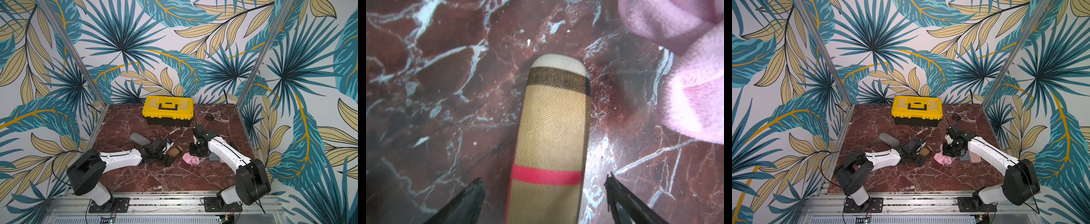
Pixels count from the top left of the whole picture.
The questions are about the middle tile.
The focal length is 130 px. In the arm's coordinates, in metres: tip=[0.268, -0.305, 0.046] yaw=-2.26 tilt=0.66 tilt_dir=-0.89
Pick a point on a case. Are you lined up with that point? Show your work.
Case: pixel (551, 126)
Where the gripper would land if it went straight down: (545, 181)
Gap right in the picture ≈ 0.004 m
Gap up in the picture ≈ 0.039 m
Picture right, in the arm's axes = (cos(yaw), sin(yaw)) = (cos(-2.26), sin(-2.26)) = (-0.636, -0.772)
Picture up, in the arm's axes = (-sin(yaw), cos(yaw)) = (0.772, -0.636)
Move = gap right × picture right + gap up × picture up = 0.004 × (-0.636, -0.772) + 0.039 × (0.772, -0.636) = (0.028, -0.028) m
Goal = tip + move = (0.268, -0.305) + (0.028, -0.028) = (0.296, -0.333) m
Length of the move = √(0.028² + (-0.028)²) = 0.040 m
Lined up (within 0.02 m)? 0.040 ≥ 0.02, so no
